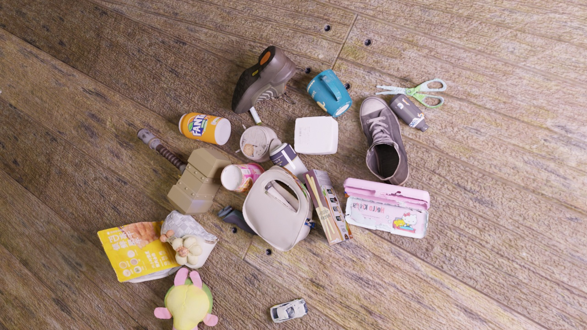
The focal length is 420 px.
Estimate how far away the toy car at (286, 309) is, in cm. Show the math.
Edges: (270, 316), (307, 306)
True span across the line of sight ≈ 10.0 cm
Span in the image = √((307 - 270)² + (316 - 306)²) = 38 px
Distance from the camera = focal length · true span / span in the image = 420 · 10.0 / 38 = 110.5 cm
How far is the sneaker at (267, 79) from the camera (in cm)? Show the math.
Edges: (288, 57), (234, 112)
True span across the line of sight ≈ 21.3 cm
Span in the image = √((288 - 234)² + (112 - 57)²) = 77 px
Distance from the camera = focal length · true span / span in the image = 420 · 21.3 / 77 = 116.2 cm
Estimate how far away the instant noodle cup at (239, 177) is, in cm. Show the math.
Edges: (220, 175), (264, 172)
True span across the line of sight ≈ 11.9 cm
Span in the image = √((264 - 220)² + (175 - 172)²) = 44 px
Distance from the camera = focal length · true span / span in the image = 420 · 11.9 / 44 = 113.6 cm
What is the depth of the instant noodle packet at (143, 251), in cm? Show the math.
Edges: (102, 244), (162, 222)
True span across the line of sight ≈ 18.6 cm
Span in the image = √((162 - 102)² + (244 - 222)²) = 64 px
Distance from the camera = focal length · true span / span in the image = 420 · 18.6 / 64 = 122.1 cm
